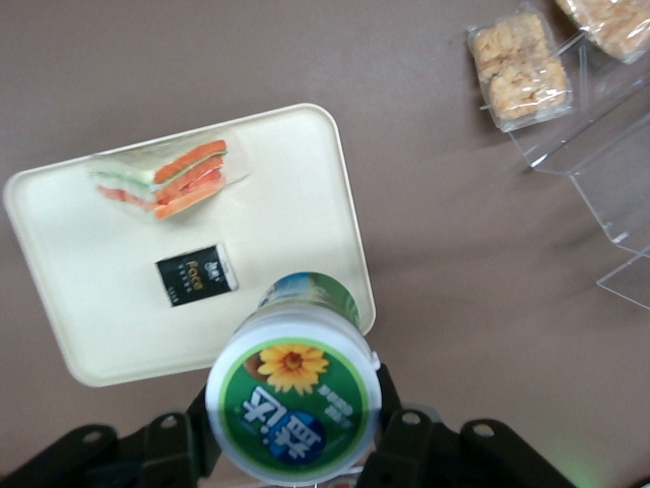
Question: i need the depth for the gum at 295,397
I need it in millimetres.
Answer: 118 mm.

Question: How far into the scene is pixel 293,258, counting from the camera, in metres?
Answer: 0.445 m.

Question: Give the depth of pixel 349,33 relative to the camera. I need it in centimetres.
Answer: 39.8 cm.

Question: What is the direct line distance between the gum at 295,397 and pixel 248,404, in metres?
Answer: 0.014 m.

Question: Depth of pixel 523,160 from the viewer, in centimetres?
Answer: 41.4 cm.

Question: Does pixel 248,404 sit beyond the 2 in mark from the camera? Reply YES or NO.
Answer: YES.

